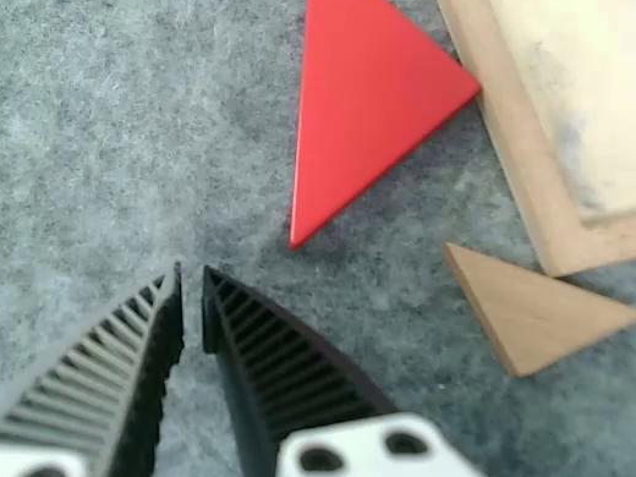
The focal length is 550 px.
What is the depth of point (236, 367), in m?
0.099
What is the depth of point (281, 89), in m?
0.162
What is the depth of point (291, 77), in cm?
16.3
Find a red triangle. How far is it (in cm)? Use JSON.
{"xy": [362, 83], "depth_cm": 15.1}
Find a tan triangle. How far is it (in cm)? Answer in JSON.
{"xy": [530, 312], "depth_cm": 13.3}
